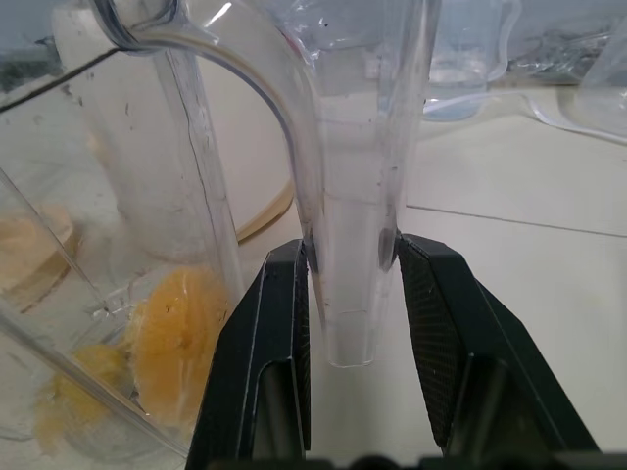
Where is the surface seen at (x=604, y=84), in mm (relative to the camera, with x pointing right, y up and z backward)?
(257, 130, -330)

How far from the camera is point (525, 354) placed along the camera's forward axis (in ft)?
0.200

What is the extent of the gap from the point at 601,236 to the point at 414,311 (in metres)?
0.261

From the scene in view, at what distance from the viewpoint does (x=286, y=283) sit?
7.3cm

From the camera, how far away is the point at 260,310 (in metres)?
0.068

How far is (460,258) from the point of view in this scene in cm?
7.6

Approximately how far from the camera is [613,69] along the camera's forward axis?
321mm

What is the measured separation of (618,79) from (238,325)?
0.402 meters

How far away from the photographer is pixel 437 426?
72mm

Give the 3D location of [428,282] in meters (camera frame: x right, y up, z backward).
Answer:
(0.023, -0.009, -0.074)

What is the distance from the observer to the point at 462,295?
0.067m

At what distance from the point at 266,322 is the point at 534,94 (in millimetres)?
439

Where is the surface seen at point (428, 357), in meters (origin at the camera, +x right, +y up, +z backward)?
(0.023, -0.024, -0.075)

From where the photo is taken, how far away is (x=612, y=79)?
0.325m

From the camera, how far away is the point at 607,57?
1.050 feet

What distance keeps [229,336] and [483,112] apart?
409 mm

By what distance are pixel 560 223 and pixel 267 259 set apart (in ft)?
0.915
